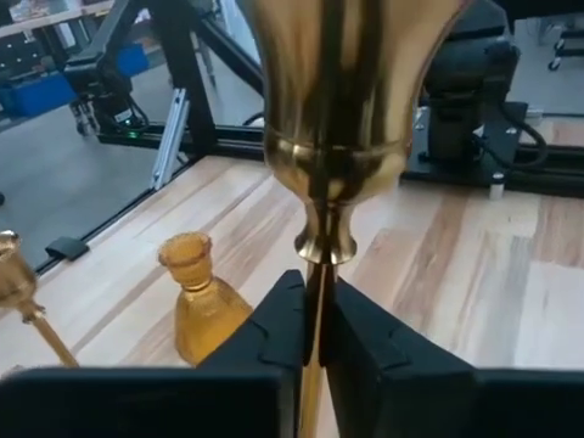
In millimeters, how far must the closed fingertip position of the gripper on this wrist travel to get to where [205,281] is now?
188

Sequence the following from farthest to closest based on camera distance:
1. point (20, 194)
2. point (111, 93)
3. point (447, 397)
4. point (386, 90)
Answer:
1. point (20, 194)
2. point (111, 93)
3. point (386, 90)
4. point (447, 397)

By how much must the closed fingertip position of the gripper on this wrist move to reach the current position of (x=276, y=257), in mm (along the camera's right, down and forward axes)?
(-21, 19, 282)

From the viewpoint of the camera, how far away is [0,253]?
17.7cm

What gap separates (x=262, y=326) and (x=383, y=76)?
0.158 ft

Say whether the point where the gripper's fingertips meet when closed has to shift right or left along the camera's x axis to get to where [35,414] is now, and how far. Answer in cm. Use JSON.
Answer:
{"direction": "left", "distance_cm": 2.9}

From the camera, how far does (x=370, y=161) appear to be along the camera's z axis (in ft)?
0.241

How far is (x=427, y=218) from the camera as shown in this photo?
1.320ft

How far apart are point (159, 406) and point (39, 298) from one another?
44.2 centimetres

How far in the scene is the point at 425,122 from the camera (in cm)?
50.2

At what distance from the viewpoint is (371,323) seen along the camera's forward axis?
7.4cm

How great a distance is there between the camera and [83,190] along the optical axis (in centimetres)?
224.2

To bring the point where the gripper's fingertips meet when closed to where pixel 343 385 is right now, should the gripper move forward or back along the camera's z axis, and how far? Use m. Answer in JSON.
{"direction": "back", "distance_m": 0.031}

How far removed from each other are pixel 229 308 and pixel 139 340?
3.70 inches

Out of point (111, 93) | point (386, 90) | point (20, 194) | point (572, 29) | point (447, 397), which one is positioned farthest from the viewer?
point (572, 29)

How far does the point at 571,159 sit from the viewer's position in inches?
16.67

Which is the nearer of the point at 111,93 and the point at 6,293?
the point at 6,293

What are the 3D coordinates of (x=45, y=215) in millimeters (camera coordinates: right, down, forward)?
(-1340, -16, 2073)

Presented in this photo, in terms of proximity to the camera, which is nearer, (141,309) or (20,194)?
(141,309)

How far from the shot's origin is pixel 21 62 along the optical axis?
8.709 ft

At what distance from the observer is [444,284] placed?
32.9 cm

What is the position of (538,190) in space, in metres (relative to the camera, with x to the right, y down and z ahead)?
(0.248, -0.029, 0.406)

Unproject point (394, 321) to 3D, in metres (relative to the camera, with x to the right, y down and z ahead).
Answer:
(0.019, 0.019, 0.075)

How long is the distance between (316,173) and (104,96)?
0.732m

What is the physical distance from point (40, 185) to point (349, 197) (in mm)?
2825

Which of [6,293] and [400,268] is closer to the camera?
[6,293]

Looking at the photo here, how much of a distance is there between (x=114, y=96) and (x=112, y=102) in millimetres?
12
